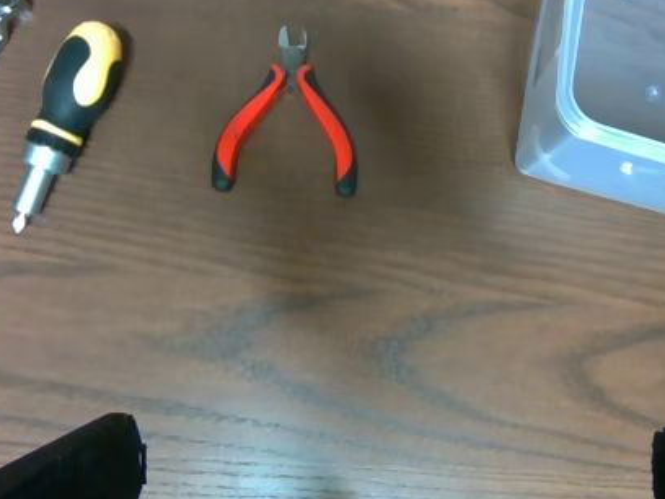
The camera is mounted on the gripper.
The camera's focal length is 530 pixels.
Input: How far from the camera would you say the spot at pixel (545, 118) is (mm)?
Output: About 262 millimeters.
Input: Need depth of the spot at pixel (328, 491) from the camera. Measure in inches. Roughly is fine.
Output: About 11 inches.
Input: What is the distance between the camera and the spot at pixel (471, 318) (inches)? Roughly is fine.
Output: About 12 inches.
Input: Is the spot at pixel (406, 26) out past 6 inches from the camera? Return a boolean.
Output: True
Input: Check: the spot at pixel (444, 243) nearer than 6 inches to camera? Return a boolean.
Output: False
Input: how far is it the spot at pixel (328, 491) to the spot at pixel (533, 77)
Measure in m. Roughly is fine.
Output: About 0.27 meters.
